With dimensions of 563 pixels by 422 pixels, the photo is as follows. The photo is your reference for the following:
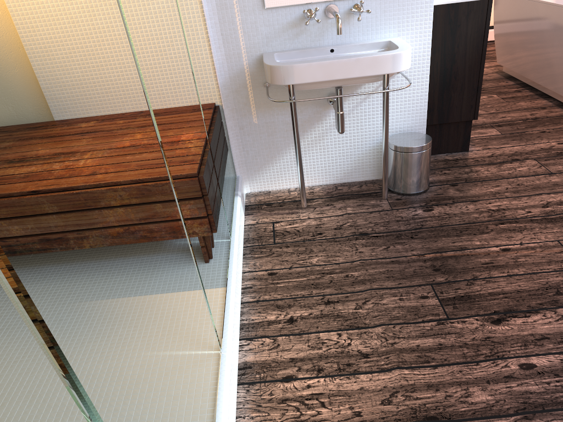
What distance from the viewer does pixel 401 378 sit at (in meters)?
1.55

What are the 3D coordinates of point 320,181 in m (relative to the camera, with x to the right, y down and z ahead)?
(0.22, -0.28, 2.76)

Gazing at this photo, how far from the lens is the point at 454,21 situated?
2.55m

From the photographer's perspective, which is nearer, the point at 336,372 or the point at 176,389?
the point at 176,389

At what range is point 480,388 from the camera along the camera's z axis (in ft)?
4.87

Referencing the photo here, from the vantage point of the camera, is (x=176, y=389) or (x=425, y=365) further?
(x=425, y=365)

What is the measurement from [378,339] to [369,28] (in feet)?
4.85

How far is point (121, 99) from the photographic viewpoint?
0.87m

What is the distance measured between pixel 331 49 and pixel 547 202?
4.19 ft

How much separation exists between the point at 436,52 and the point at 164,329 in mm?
2296

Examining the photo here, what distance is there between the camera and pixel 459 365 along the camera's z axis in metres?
1.57

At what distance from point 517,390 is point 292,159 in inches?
64.0

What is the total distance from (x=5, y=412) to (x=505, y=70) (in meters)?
4.72

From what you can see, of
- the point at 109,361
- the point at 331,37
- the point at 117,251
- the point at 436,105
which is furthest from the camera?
the point at 436,105

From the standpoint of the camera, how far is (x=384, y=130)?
2263mm

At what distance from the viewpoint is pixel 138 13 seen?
42.3 inches

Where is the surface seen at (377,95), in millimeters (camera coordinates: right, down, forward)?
(494, -692, 2494)

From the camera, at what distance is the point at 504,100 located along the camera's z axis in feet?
12.2

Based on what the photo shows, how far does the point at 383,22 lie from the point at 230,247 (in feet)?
4.23

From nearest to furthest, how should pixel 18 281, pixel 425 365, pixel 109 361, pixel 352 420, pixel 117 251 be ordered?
pixel 18 281
pixel 109 361
pixel 117 251
pixel 352 420
pixel 425 365

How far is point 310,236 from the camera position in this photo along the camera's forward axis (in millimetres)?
2316

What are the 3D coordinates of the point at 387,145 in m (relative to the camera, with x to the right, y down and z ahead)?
(0.50, -0.40, 2.31)
